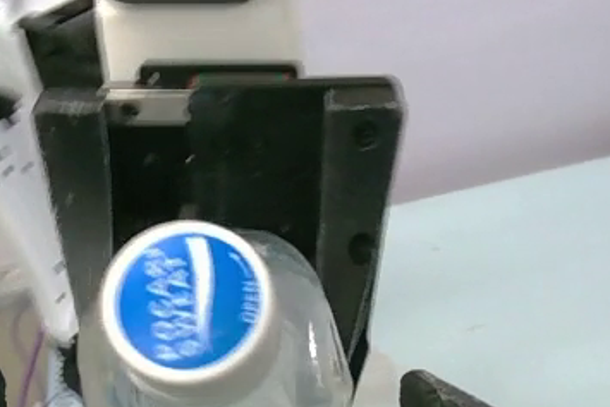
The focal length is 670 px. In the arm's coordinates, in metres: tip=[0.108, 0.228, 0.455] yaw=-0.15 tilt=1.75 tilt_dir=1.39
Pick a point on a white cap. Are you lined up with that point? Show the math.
White cap: at (189, 315)
Spot straight below the gripper: (201, 379)
Error right in the image ≈ 0.003 m
Error up in the image ≈ -0.014 m, ignoring height (the point only appears above the landing spot because of the viewpoint)
Image right, in the arm's axes = (cos(yaw), sin(yaw)) = (cos(-0.15), sin(-0.15)) = (0.989, -0.149)
Image up, in the arm's axes = (-sin(yaw), cos(yaw)) = (0.149, 0.989)
Move = error right × image right + error up × image up = 0.003 × (0.989, -0.149) + (-0.014) × (0.149, 0.989) = (0.001, -0.014) m
Goal = tip + move = (0.108, 0.228) + (0.001, -0.014) = (0.109, 0.214) m
Distance to move = √(0.001² + (-0.014)²) = 0.014 m
Lined up (within 0.02 m)? 0.014 < 0.02, so yes
